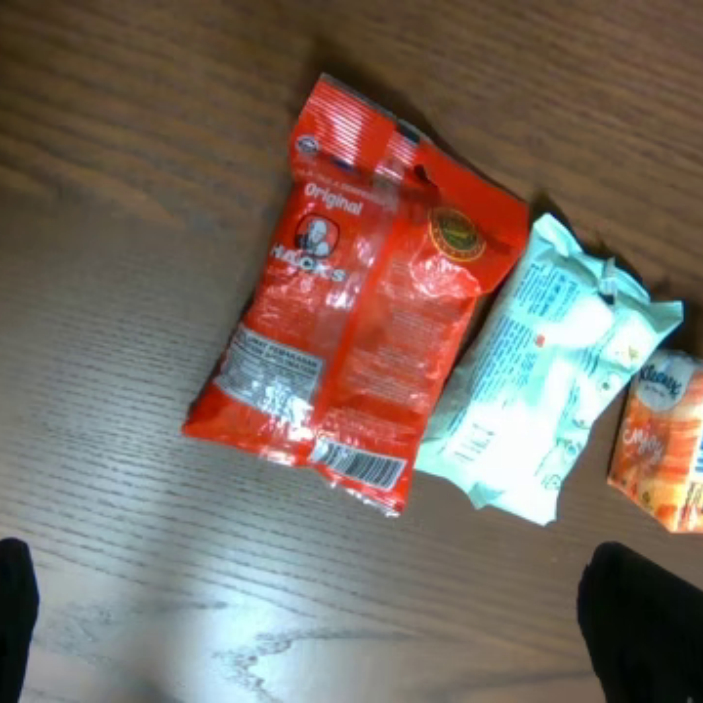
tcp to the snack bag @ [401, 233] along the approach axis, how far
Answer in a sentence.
The gripper's remaining advance to be level with the snack bag @ [401, 233] is 18.2 centimetres.
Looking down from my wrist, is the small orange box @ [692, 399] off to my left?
no
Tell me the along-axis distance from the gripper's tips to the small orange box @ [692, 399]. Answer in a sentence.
Along where the gripper points, the separation between its tips and the small orange box @ [692, 399] is 16.5 centimetres.
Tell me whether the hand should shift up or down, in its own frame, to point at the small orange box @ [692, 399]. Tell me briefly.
The gripper should go down.
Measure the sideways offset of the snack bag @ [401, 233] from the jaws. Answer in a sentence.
Taken left-right from the claw, the snack bag @ [401, 233] is located 4.0 centimetres right.
